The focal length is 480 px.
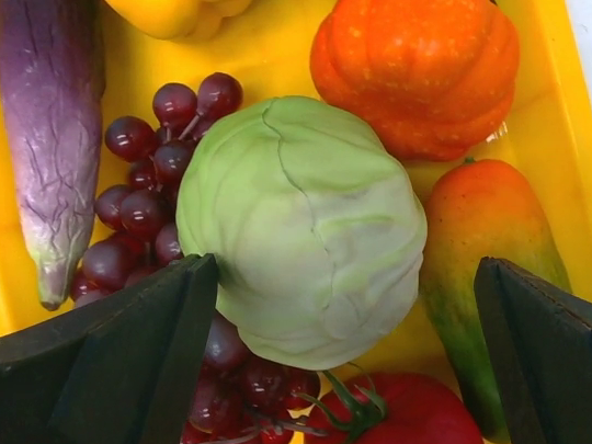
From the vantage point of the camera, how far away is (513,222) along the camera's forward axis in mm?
176

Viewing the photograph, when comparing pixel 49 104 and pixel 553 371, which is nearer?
pixel 553 371

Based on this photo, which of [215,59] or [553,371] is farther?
[215,59]

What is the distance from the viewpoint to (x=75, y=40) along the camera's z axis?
0.21 m

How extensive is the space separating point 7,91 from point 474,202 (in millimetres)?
194

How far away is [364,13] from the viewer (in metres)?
0.16

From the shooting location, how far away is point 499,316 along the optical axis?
12.3 centimetres

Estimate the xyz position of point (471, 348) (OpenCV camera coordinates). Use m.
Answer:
(0.070, 0.050, 0.183)

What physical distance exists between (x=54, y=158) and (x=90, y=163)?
1.3 centimetres

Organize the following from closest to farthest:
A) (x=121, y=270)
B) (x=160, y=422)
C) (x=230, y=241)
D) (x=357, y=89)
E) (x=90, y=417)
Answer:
(x=90, y=417)
(x=160, y=422)
(x=230, y=241)
(x=357, y=89)
(x=121, y=270)

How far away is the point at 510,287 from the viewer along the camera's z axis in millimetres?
115

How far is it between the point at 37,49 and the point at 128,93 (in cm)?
4.9

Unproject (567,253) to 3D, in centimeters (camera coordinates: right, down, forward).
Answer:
(11.2, 1.3, 18.5)

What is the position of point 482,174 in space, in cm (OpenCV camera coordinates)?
(7.7, -1.9, 18.8)

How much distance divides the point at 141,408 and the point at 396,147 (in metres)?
0.13

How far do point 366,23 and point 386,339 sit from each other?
149 millimetres

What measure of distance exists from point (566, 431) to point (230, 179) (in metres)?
0.11

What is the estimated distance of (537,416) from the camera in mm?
98

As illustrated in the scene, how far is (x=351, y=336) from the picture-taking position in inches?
5.69

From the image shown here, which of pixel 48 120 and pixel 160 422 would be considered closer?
pixel 160 422

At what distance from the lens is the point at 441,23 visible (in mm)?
150

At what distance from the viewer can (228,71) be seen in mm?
242

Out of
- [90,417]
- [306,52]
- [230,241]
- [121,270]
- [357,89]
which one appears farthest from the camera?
[306,52]
